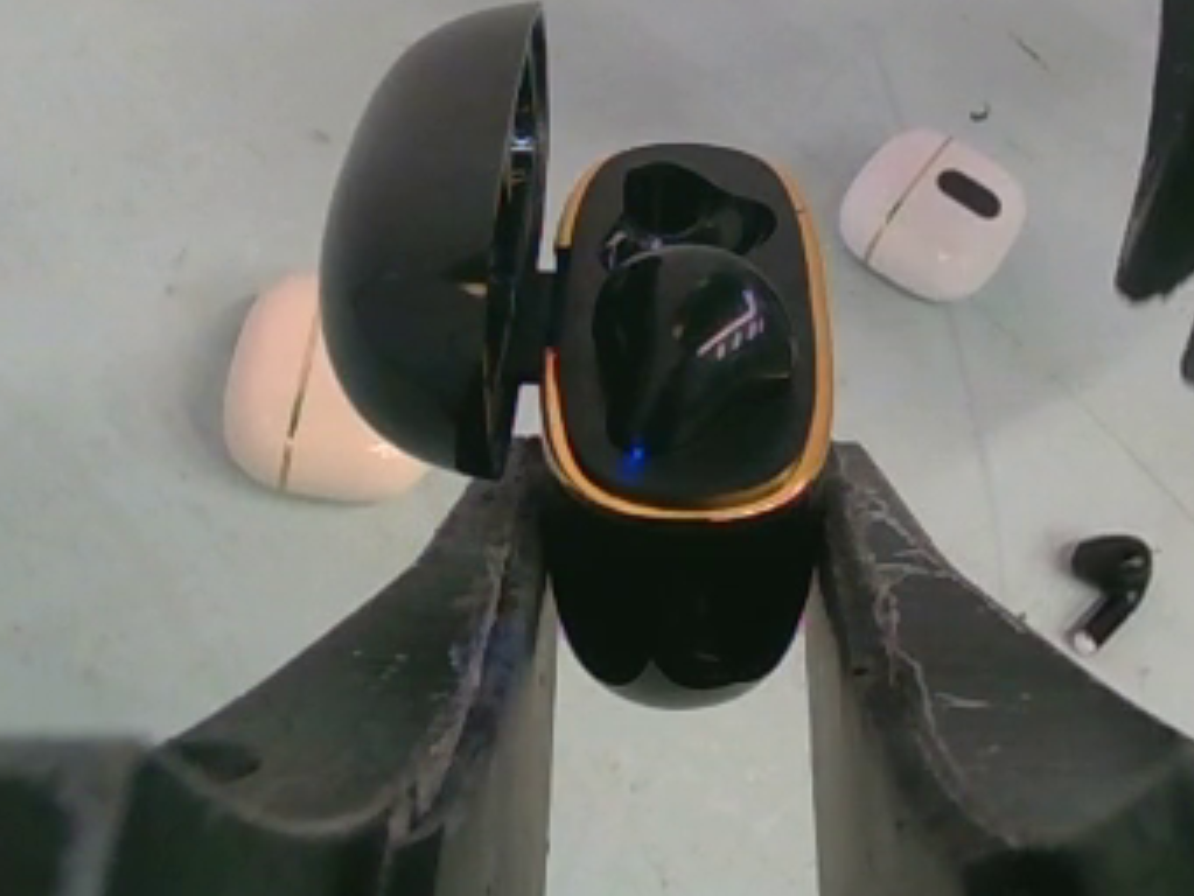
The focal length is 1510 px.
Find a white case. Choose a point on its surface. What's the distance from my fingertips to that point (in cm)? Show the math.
Where the fingertips would meet: pixel (699, 473), depth ≈ 14.9 cm
White case: pixel (936, 215), depth ≈ 39.6 cm
Ahead = object depth − fingertip depth = 39.6 − 14.9 = 24.7 cm
Right of the fingertips ≈ 5.8 cm
Down from the fingertips ≈ -3.8 cm
Straight-line distance = √(ahead² + right² + down²) = √(24.7² + 5.8² + (-3.8)²) = 25.7 cm
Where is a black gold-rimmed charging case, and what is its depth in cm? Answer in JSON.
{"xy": [681, 589], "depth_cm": 11.3}
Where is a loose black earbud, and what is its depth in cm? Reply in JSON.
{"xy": [1108, 582], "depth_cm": 35.0}
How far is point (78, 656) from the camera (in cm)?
27.6
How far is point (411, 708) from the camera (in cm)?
8.3
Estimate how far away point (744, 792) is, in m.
0.294
